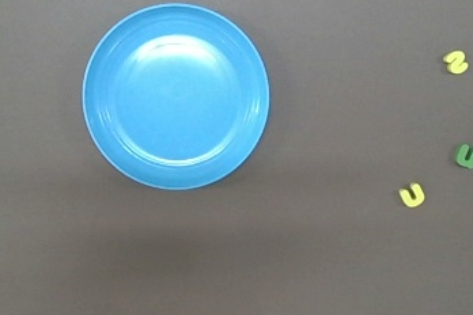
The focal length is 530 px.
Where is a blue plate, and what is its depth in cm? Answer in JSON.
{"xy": [176, 82], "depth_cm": 57.3}
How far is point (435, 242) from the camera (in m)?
0.607
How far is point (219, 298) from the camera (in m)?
0.615
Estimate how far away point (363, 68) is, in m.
0.578
